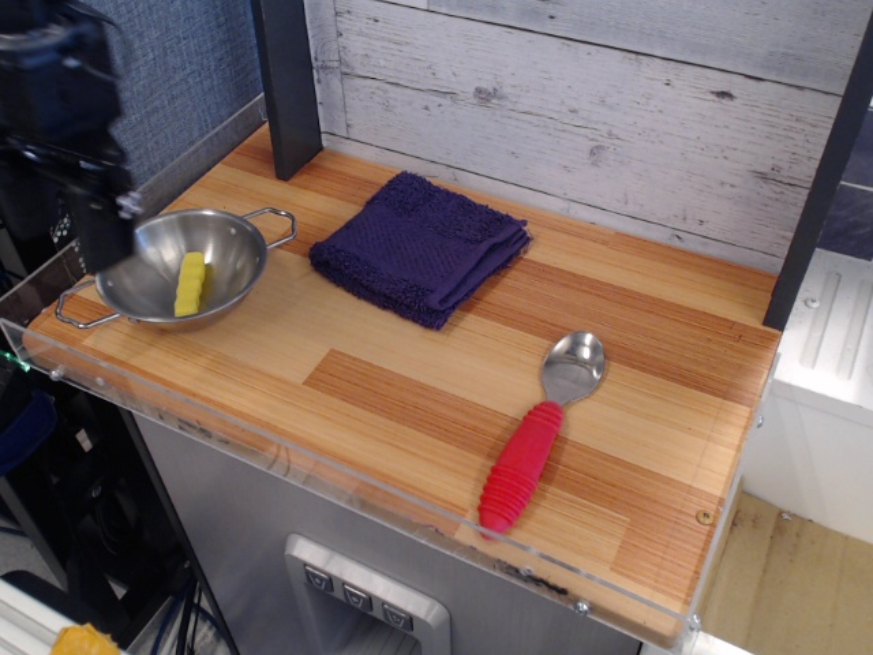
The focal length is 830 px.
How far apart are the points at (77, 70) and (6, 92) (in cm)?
3.1
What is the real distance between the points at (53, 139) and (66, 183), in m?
0.024
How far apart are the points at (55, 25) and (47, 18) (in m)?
0.005
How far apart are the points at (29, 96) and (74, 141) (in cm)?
2.5
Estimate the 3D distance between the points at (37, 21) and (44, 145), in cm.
5.3
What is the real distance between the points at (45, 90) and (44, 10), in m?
0.033
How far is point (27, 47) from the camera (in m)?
0.339
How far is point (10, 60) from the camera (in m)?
0.344
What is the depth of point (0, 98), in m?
0.365
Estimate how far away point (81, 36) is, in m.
0.363
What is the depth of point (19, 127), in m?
0.368
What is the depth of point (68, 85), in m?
0.367
